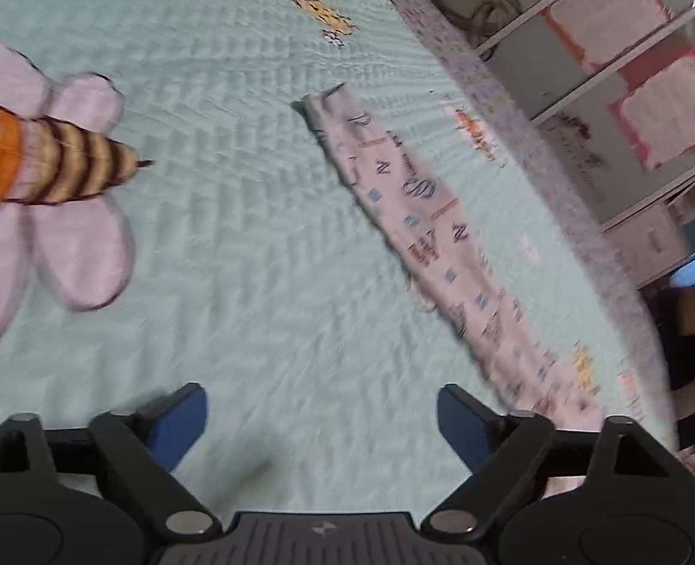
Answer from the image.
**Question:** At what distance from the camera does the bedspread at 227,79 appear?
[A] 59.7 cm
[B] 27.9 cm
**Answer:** B

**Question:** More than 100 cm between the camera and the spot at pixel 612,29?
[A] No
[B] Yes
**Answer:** B

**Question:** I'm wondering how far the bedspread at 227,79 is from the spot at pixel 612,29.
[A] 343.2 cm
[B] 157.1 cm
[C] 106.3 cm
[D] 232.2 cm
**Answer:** D

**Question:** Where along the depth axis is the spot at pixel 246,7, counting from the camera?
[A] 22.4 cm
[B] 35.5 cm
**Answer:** B

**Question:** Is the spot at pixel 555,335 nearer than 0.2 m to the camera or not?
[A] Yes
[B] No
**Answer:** B

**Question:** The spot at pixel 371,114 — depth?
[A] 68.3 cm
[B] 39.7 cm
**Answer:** B

